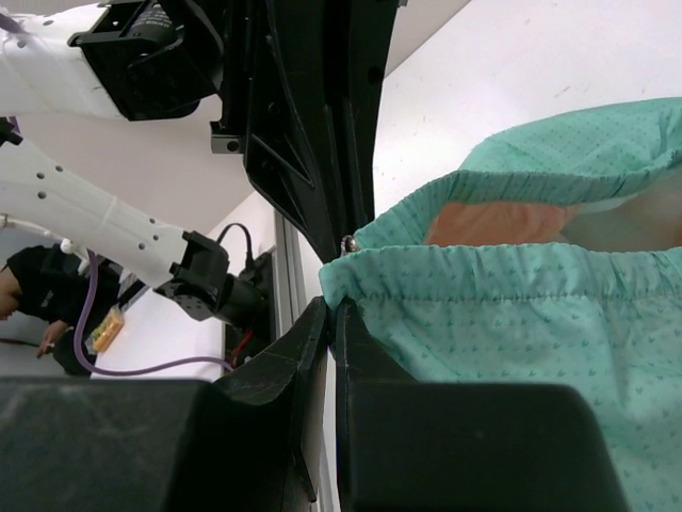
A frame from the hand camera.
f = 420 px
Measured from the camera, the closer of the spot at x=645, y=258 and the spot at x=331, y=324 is the spot at x=331, y=324.
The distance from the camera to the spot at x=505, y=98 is 47.6 cm.
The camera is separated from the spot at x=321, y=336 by 10.6 cm.
